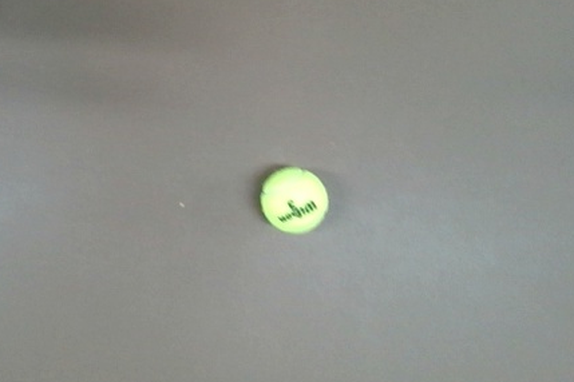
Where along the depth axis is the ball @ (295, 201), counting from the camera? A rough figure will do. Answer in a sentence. The ball @ (295, 201) appears at a camera distance of 519 mm.
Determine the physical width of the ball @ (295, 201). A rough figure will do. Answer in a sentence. In reality, the ball @ (295, 201) is 71 mm wide.
